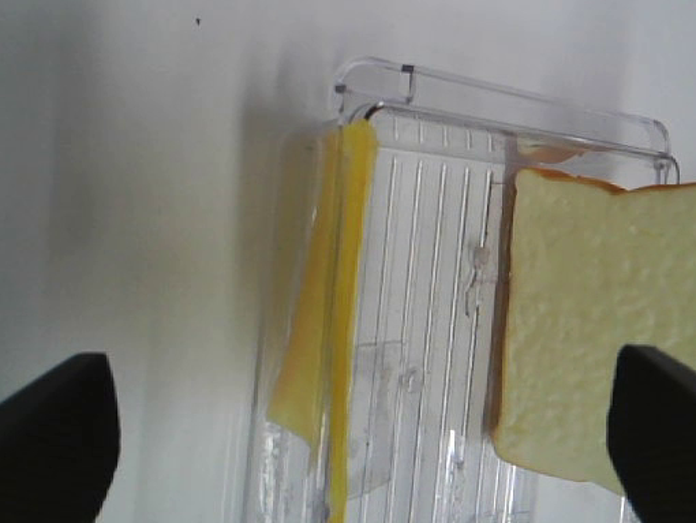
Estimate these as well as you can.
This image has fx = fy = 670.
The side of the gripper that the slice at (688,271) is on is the right.
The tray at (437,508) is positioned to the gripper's right.
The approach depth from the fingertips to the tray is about 9.4 cm.
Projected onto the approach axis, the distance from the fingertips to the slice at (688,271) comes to 8.4 cm.
